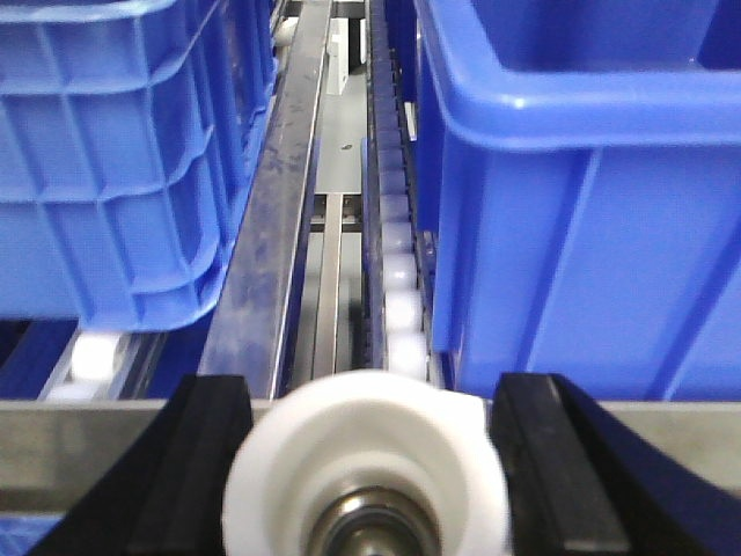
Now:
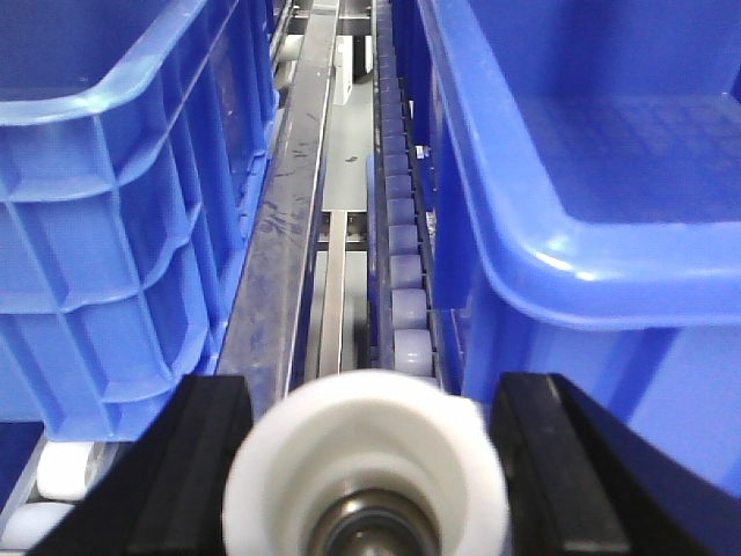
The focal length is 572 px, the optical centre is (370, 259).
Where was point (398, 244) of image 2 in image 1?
[388, 189]
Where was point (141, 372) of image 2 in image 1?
[164, 266]
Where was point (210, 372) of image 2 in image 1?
[221, 278]
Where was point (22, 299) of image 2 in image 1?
[66, 189]
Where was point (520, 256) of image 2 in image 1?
[468, 98]
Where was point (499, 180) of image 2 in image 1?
[458, 54]
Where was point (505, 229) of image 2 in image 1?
[459, 82]
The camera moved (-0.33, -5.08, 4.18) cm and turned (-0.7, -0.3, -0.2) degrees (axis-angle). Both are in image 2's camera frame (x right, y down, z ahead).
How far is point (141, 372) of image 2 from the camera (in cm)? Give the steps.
Same point in image 1: (164, 266)
Lens distortion: small
Without the rotation = (164, 266) rotated by (0.7, 0.3, 0.2) degrees = (167, 258)
Disparity in y = 258 - 372 = -114 px
Pixels from centre = 258 - 259 = -1 px
Depth = (focal length * move down - pixels from centre * move ahead) / disparity = (572 * (-5.08) - (-1) * 4.18) / (-114) = (-2905.76 - (-4.18)) / (-114) = -2901.58 / (-114) = 25.5 cm
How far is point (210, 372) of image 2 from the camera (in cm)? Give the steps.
Same point in image 1: (221, 278)
Lens distortion: small
Without the rotation = (221, 278) rotated by (0.7, 0.3, 0.2) degrees = (224, 270)
Disparity in y = 270 - 372 = -102 px
Pixels from centre = 270 - 259 = 11 px
Depth = (focal length * move down - pixels from centre * move ahead) / disparity = (572 * (-5.08) - 11 * 4.18) / (-102) = (-2905.76 - 45.98) / (-102) = -2951.74 / (-102) = 28.9 cm
